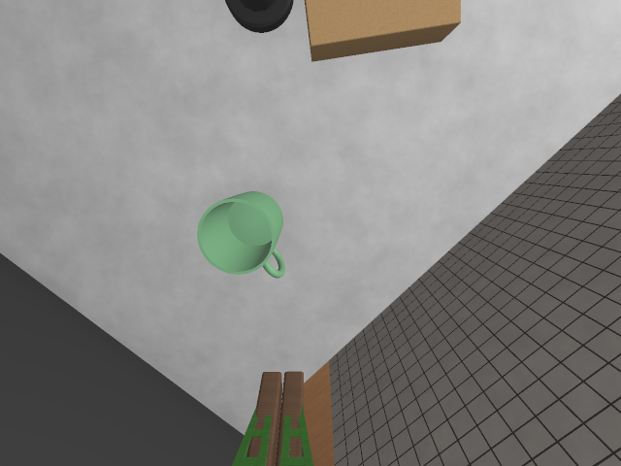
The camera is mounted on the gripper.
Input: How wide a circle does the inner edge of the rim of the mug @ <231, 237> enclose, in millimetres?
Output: ~86 mm.
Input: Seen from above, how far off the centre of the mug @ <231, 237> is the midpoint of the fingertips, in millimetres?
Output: ~85 mm.
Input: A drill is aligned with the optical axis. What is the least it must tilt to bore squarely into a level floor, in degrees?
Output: ~13°.
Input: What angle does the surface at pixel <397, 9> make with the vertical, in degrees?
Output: ~90°.
